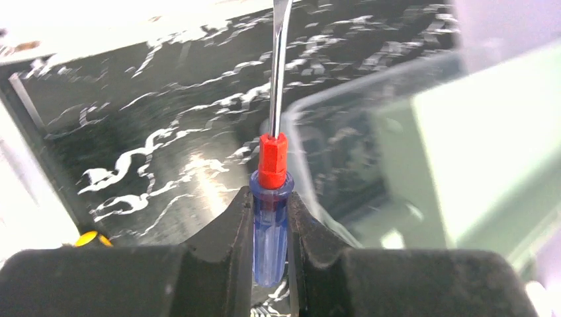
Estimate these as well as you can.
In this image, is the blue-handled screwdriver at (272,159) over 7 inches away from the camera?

No.

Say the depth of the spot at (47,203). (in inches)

The camera is 11.0 inches from the spot at (47,203).

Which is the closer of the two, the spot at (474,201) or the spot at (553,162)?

The spot at (474,201), by the look of it.

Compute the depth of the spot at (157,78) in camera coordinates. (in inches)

Approximately 12.6 inches.

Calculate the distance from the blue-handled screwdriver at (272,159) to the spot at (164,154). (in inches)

Roughly 9.6 inches.

